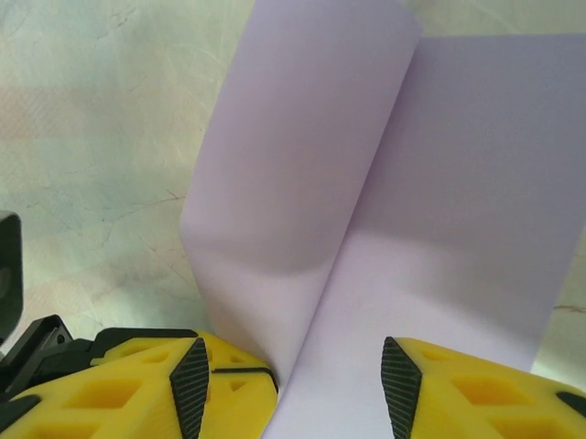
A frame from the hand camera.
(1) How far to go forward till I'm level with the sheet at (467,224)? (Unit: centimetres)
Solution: 1.8
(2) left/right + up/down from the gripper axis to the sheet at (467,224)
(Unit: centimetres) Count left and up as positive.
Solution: -4.6, 2.9
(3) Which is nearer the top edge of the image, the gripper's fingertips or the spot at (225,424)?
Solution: the gripper's fingertips
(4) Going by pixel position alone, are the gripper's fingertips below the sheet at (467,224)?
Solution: yes
